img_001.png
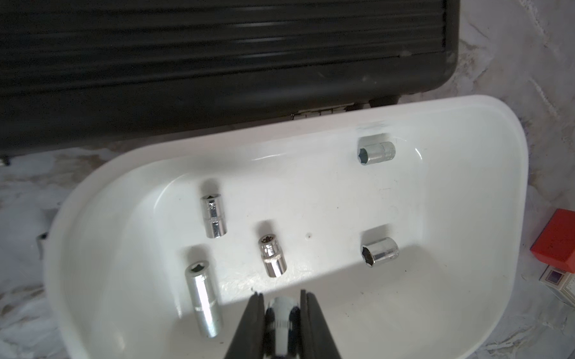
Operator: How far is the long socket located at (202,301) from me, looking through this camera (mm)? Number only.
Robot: 142
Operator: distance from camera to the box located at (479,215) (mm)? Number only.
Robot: 155
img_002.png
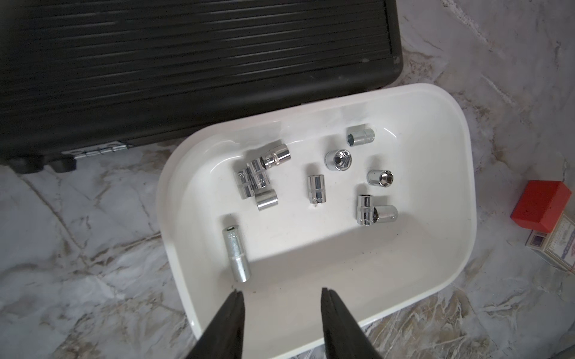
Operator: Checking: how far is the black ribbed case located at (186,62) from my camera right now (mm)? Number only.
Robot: 121
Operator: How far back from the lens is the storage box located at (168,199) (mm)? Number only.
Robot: 125
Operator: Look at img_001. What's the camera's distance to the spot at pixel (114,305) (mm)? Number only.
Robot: 101
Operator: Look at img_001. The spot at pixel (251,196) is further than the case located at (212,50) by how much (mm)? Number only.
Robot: 71
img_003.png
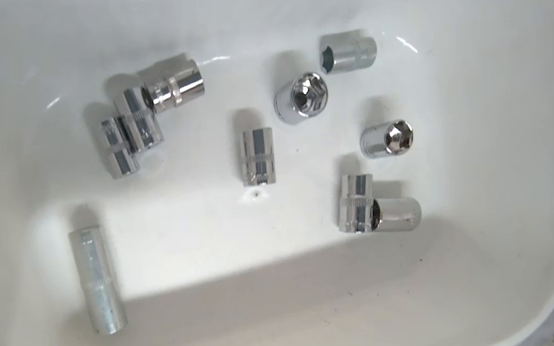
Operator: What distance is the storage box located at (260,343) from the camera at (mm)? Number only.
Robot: 188
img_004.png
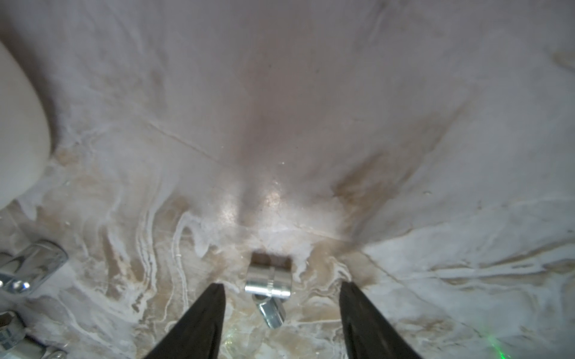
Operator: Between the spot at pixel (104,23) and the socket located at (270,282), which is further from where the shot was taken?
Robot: socket located at (270,282)
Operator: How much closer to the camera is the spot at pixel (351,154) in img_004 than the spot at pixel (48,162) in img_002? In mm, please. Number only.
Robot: 60
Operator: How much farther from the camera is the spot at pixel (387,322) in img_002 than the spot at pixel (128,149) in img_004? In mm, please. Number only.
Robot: 160
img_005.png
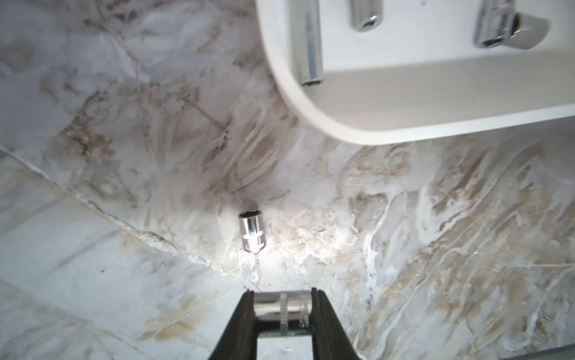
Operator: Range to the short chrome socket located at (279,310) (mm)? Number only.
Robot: 82
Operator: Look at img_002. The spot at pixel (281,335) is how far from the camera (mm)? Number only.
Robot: 161
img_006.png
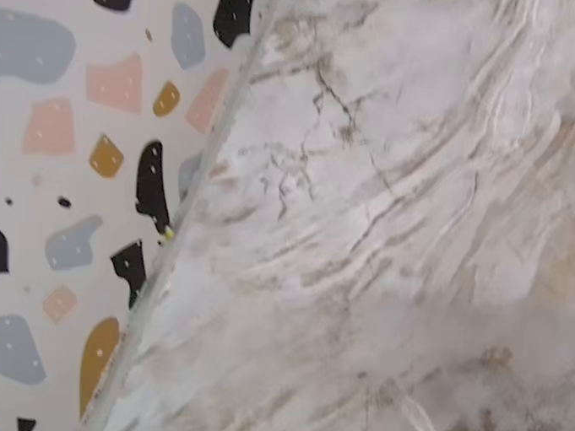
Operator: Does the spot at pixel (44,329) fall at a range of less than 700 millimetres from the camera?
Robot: Yep.
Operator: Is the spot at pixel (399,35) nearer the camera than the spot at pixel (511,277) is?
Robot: Nope.
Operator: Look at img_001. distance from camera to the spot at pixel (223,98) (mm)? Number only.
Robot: 85
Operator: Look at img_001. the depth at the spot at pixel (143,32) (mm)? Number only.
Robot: 74
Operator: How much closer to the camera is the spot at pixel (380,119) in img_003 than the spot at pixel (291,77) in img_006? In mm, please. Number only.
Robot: 148
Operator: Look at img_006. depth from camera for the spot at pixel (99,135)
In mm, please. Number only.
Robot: 383
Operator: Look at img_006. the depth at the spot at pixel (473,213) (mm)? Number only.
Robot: 259
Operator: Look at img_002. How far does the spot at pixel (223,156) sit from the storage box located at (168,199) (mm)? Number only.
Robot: 68
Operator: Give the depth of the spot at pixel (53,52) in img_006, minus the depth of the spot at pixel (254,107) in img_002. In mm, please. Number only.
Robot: 226
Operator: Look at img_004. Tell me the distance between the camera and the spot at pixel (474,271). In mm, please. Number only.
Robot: 106
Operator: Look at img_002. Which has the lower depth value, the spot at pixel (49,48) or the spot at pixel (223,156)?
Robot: spot at pixel (49,48)
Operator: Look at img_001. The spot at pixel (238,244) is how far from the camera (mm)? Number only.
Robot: 156
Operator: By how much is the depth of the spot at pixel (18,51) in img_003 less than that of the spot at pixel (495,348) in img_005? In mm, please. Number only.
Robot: 98
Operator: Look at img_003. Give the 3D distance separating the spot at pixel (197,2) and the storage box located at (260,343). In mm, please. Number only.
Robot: 152
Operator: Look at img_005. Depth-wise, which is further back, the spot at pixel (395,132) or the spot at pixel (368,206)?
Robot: spot at pixel (368,206)
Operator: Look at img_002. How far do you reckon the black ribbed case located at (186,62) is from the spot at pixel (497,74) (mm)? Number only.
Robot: 348
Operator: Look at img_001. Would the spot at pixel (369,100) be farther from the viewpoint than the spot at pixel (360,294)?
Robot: Nope.
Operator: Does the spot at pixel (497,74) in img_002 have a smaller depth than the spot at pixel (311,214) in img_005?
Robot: Nope.
